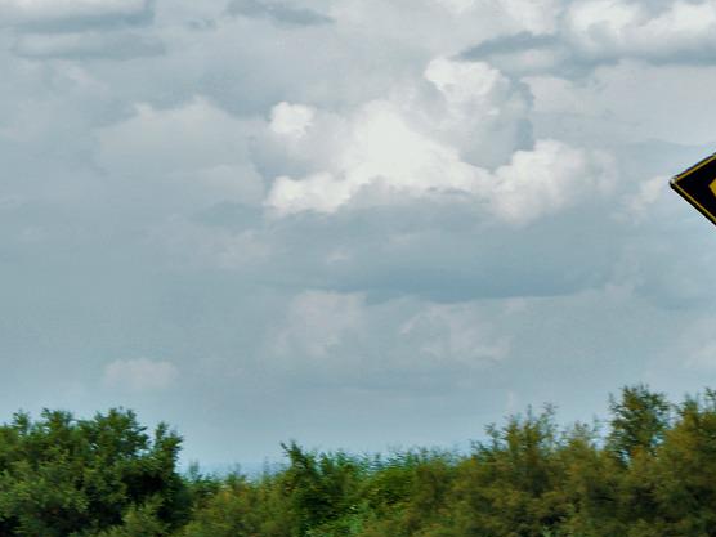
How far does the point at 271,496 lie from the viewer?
52.2 meters

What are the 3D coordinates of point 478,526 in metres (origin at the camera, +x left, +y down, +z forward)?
(-2.91, 6.23, 46.92)

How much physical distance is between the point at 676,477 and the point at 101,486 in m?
17.6

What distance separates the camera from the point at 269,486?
5283cm

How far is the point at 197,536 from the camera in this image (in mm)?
52153

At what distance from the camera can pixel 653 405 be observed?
148 feet

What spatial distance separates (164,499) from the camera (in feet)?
179

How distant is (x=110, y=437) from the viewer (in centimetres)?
5442

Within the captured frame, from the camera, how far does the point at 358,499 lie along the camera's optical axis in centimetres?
5309

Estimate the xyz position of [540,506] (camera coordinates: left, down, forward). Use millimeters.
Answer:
(-4344, 5680, 46290)

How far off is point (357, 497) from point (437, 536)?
20.2 feet

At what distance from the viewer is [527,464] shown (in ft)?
152

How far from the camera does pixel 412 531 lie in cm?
4905

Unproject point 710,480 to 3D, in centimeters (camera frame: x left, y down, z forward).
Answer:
(-780, 471, 4311)

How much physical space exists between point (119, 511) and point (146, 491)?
3.14 ft

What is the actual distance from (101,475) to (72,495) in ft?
3.12
